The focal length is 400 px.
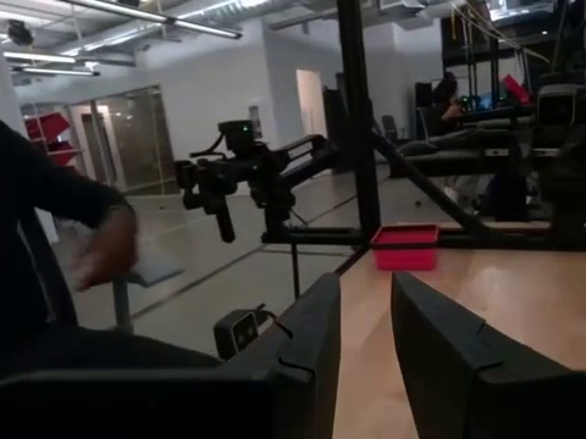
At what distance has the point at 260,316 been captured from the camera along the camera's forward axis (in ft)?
1.651

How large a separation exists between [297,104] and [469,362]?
5.532 m

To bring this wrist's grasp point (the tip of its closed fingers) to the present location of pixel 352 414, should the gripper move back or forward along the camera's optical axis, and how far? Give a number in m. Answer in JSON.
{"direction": "forward", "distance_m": 0.246}

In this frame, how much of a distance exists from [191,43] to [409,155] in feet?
15.725

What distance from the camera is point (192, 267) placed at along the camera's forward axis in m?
3.073

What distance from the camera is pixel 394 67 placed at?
482.2cm

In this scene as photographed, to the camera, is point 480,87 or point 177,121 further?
point 177,121

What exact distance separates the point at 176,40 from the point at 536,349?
562.7 centimetres

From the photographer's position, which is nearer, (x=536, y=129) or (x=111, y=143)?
(x=536, y=129)

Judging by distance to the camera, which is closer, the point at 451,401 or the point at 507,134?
the point at 451,401

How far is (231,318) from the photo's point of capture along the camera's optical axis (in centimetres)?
46.7

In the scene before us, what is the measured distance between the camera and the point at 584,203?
609 mm

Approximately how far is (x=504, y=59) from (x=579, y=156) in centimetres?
483.4

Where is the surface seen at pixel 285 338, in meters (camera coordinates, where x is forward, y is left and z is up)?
(0.069, 0.001, -0.020)

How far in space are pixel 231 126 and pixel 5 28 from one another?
537.7 cm

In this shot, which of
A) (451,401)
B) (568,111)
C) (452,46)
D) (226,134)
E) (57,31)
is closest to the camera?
(451,401)

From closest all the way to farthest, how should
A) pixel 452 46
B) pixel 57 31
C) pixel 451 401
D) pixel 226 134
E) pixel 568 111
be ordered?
pixel 451 401 → pixel 568 111 → pixel 226 134 → pixel 452 46 → pixel 57 31

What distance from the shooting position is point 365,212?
0.798 meters

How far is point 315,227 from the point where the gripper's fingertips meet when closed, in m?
0.819

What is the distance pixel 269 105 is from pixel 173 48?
1.380 meters

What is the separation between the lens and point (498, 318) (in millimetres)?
464

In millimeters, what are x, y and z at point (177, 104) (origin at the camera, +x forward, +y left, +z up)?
(5300, 1477, 1491)

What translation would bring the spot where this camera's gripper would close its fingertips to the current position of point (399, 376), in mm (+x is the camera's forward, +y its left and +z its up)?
(286, -88, -140)

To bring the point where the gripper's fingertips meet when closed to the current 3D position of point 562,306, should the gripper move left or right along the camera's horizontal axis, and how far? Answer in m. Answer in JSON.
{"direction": "right", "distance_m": 0.316}

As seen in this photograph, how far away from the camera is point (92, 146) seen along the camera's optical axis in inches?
207.65

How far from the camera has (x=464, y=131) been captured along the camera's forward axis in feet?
3.757

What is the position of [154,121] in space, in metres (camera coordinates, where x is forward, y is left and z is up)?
(5.269, 1.757, 1.257)
